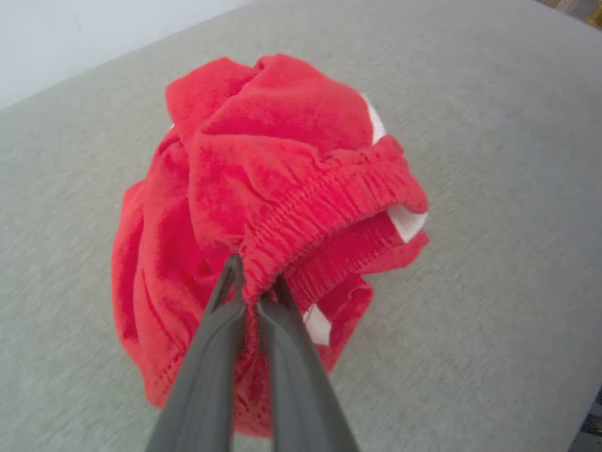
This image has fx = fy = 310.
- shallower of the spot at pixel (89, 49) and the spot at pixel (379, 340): the spot at pixel (379, 340)
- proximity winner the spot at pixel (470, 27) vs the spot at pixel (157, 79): the spot at pixel (157, 79)
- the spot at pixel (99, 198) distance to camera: 20 cm
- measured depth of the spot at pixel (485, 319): 19 cm
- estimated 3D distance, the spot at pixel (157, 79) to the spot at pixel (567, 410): 38 cm
